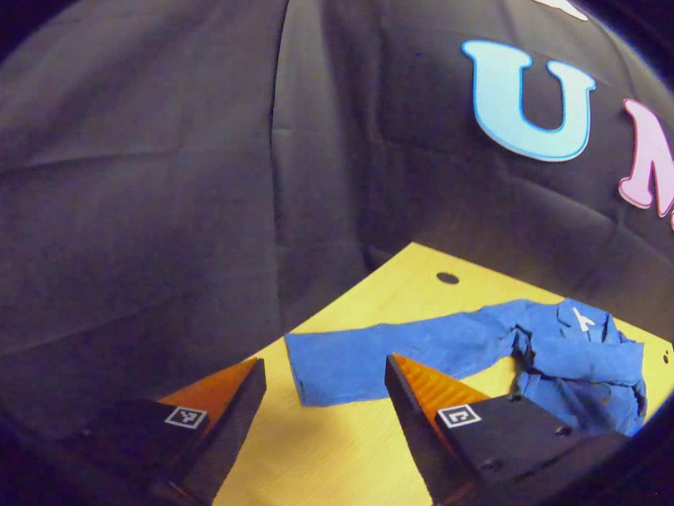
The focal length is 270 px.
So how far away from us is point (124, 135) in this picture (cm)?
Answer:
32.5 centimetres
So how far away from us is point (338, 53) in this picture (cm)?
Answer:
50.4 centimetres
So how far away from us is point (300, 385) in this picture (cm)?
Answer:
26.5 centimetres
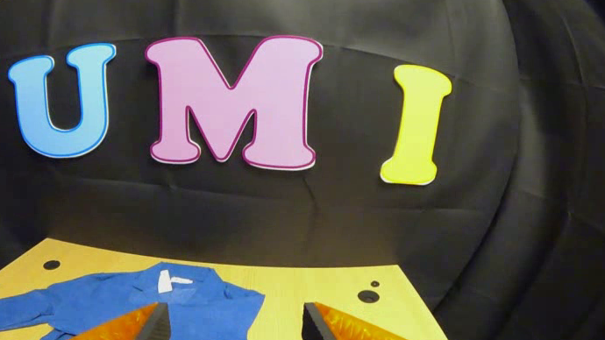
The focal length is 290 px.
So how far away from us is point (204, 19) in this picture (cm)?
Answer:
47.3 centimetres
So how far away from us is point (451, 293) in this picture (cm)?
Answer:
80.3 centimetres
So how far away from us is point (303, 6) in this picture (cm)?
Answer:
49.9 centimetres
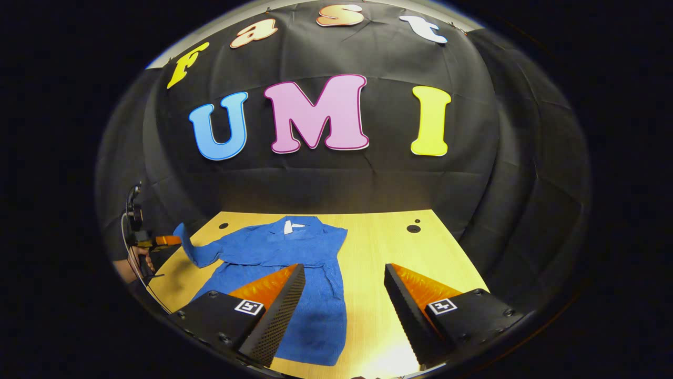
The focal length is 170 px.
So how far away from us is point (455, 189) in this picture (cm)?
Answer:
63.8 centimetres
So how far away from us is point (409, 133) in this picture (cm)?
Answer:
52.8 centimetres
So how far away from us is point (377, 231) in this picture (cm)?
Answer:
59.9 centimetres
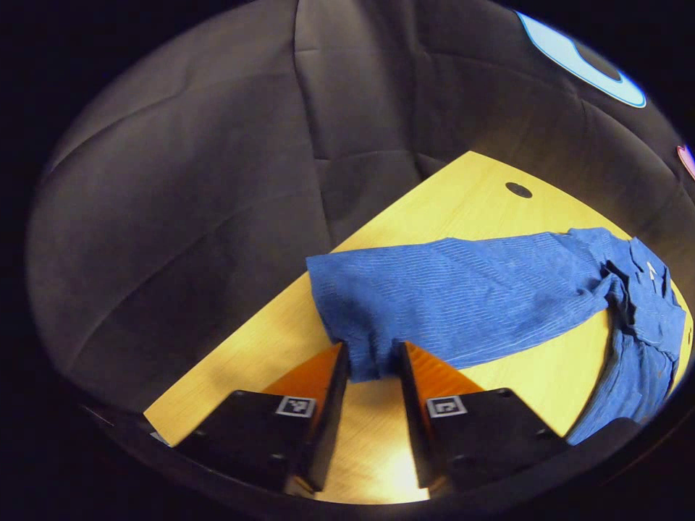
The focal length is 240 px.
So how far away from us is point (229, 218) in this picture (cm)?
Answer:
41.6 centimetres
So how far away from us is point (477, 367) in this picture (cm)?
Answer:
13.5 centimetres
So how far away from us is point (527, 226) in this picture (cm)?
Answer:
24.7 centimetres
